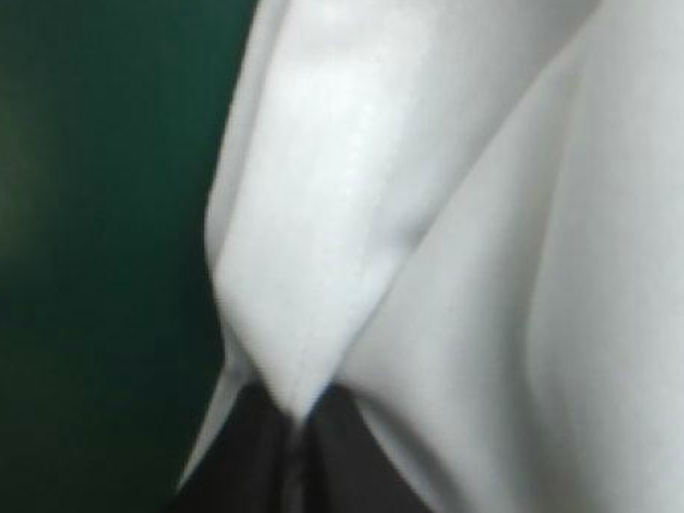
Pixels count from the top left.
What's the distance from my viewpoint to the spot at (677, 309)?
Estimated at 0.106 m.
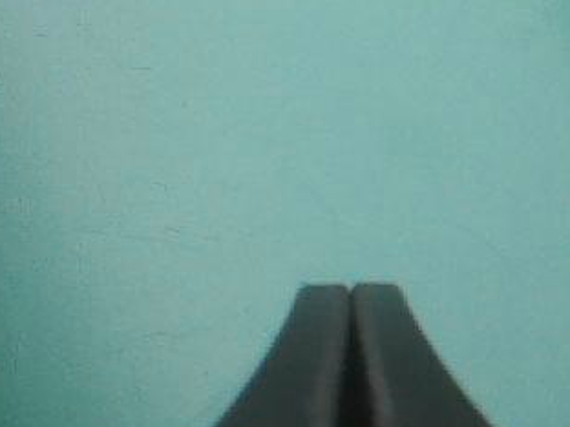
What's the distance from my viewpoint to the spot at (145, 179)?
Estimated at 0.375 m.
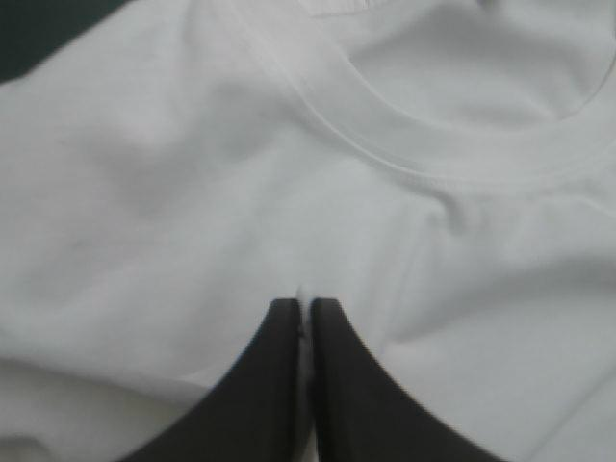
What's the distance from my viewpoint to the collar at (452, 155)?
Estimated at 0.175 m.
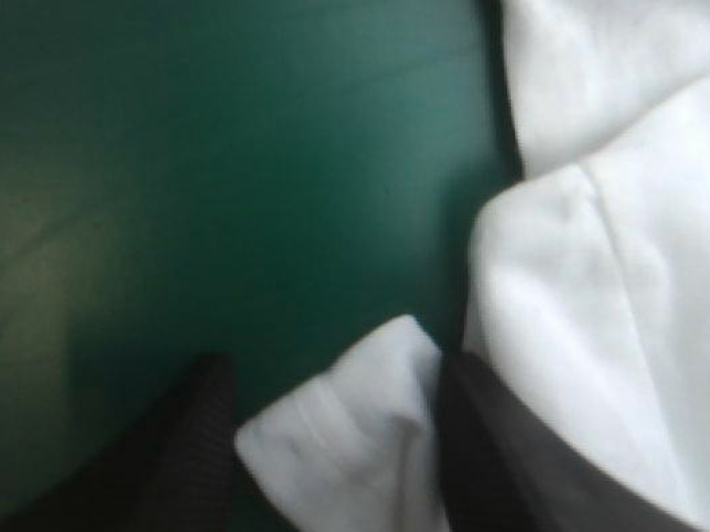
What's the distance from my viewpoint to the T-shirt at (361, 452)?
Estimated at 0.116 m.
